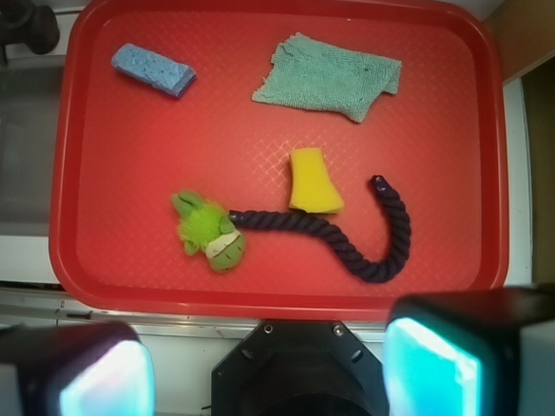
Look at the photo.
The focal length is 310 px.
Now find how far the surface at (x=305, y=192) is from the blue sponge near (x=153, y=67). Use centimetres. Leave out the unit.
17.1
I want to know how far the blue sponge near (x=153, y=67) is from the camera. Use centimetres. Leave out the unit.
26.7
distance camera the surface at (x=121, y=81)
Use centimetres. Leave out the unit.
28.1
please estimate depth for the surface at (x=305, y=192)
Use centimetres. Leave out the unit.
25.1
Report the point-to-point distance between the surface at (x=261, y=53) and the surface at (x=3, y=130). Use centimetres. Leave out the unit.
26.8
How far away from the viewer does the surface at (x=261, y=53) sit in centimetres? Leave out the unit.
28.3
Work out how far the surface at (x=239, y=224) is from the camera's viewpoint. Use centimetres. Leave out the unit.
25.8
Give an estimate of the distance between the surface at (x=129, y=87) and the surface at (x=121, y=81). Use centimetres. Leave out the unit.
1.1
